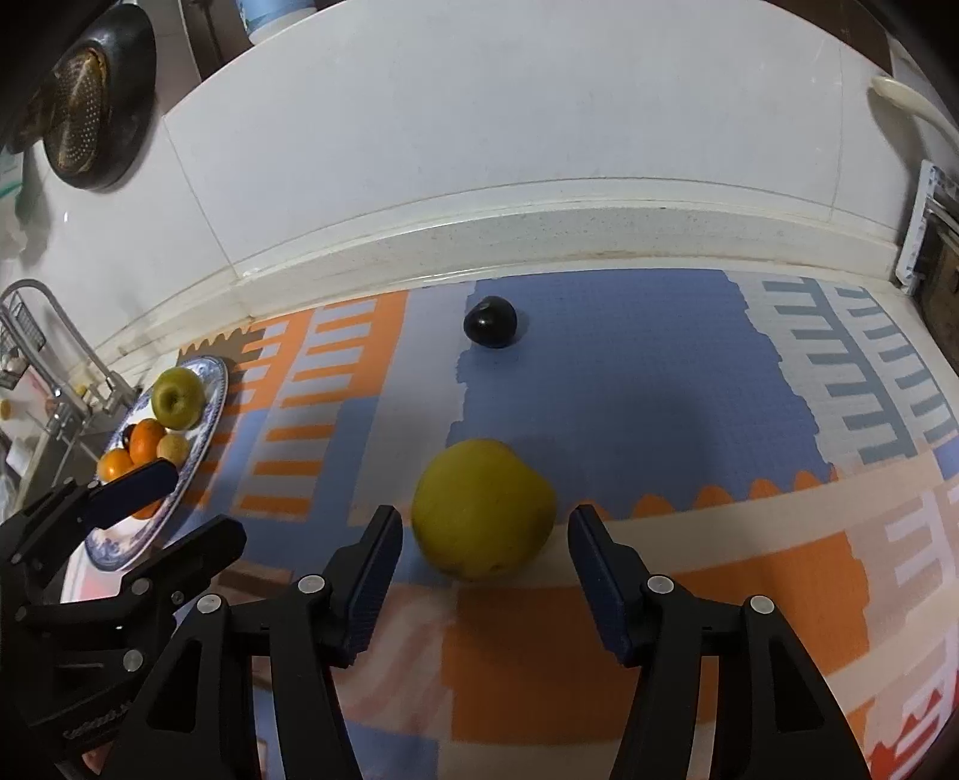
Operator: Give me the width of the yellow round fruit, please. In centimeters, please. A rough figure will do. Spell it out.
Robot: five centimetres
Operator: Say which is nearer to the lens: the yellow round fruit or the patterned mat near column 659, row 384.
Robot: the yellow round fruit
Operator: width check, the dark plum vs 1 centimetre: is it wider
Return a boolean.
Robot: true
